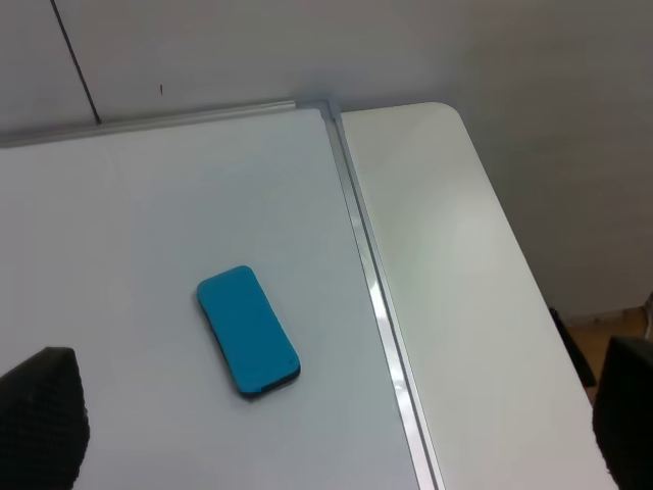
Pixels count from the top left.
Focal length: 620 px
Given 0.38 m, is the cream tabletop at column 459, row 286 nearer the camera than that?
no
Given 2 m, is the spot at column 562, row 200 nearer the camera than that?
yes
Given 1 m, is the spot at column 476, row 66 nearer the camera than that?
yes
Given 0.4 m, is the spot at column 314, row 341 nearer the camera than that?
no
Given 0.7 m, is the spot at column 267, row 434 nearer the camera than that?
yes
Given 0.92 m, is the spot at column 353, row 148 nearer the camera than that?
yes
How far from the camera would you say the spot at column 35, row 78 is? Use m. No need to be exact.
It's about 0.60 m away.
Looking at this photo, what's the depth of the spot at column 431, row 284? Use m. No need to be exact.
0.55 m or so.
